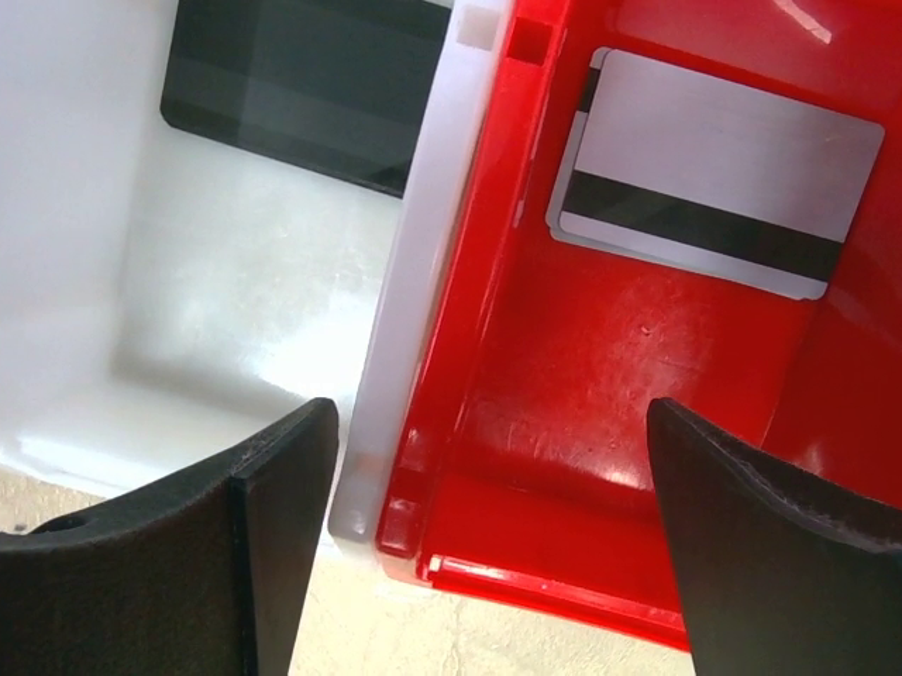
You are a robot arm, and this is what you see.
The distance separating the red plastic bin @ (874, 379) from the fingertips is 10.0 cm.
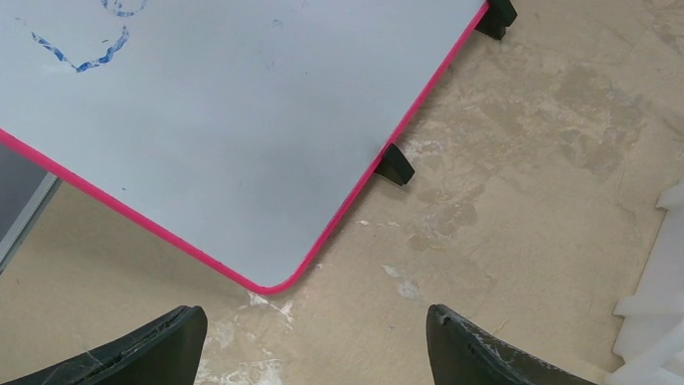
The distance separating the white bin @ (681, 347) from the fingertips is 22.4 cm.
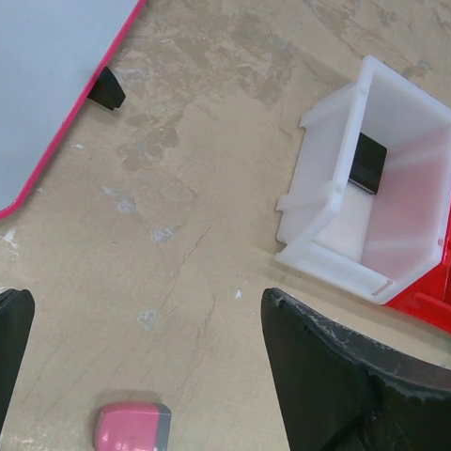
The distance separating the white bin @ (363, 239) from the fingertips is 33.4 cm.
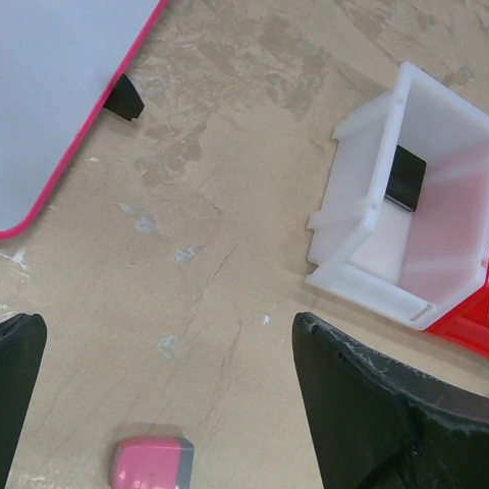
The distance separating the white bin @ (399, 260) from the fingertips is 33.4 cm.
